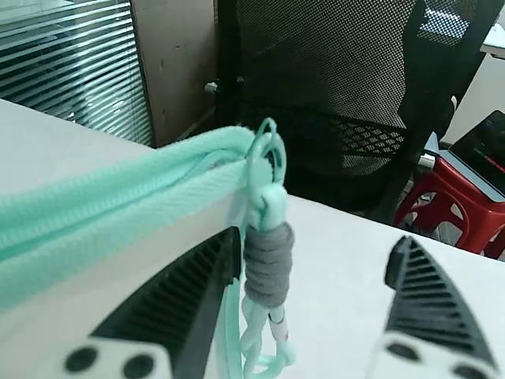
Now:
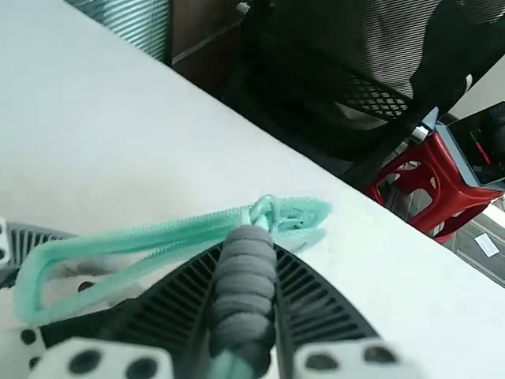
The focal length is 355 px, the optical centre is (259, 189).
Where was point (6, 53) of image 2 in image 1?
out of view
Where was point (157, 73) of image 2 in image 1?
[127, 150]
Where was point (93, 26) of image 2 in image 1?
[52, 120]
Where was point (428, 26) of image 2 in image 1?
[400, 46]
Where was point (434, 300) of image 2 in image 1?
out of view
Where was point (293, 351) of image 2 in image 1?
on the gripper
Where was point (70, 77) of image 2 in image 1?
[27, 174]
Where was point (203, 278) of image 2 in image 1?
on the gripper
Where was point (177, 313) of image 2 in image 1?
on the gripper
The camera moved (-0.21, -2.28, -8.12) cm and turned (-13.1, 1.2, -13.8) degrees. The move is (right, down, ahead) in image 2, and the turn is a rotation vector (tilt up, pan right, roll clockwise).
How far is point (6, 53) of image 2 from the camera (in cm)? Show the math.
Match in image 1: out of view, so can't triangulate
Depth ≈ 42.0 cm
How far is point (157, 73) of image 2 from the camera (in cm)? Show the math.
Match in image 1: (127, 150)
Lens distortion: small
With the camera's turn undone = (127, 150) rotated by (13.1, -1.2, 13.8) degrees = (134, 30)
Shift in y = 30 - 73 = -43 px
Pixels from centre = 30 - 189 = -159 px
Depth = (focal length · move down - pixels from centre · move ahead) / shift = (355 · (-2.28) - (-159) · (-8.12)) / (-43) = (-809.4 - 1291.08) / (-43) = -2100.48 / (-43) = 48.8 cm
